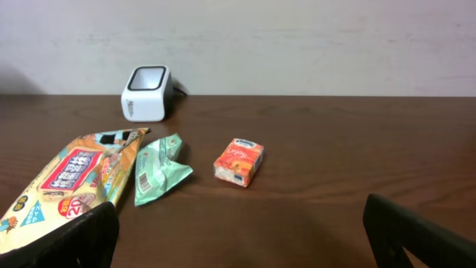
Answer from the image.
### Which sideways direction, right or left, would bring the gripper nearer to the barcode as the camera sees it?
Left

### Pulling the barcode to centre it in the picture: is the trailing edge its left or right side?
Left

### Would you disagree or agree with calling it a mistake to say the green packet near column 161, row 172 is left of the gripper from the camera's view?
Disagree

